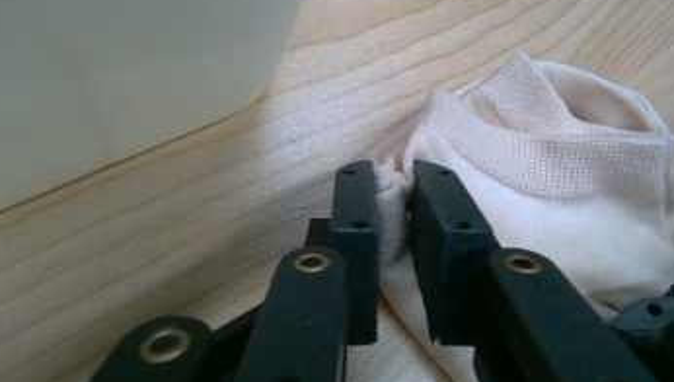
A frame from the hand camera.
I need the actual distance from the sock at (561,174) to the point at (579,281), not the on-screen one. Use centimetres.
2.6 centimetres
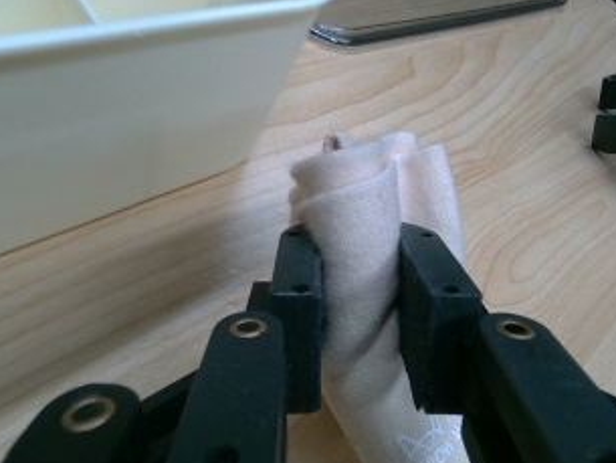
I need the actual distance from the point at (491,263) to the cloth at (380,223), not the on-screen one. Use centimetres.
12.7 centimetres
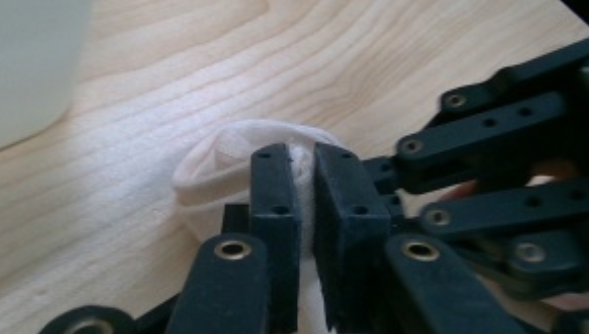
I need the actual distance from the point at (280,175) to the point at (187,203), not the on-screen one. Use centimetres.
6.2 centimetres
